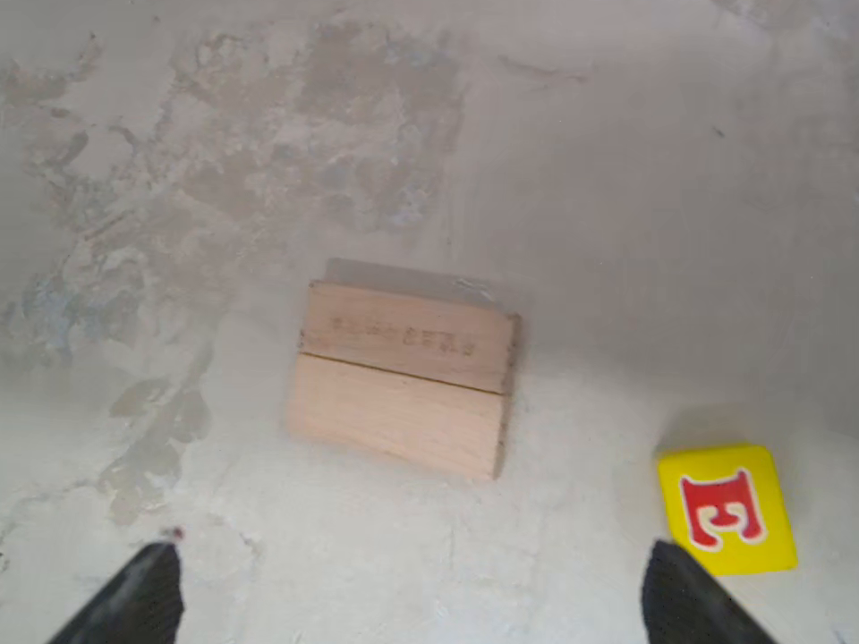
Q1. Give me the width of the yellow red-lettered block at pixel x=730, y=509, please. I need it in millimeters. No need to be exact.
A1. 30 mm

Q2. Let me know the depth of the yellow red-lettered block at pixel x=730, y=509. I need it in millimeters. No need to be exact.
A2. 160 mm

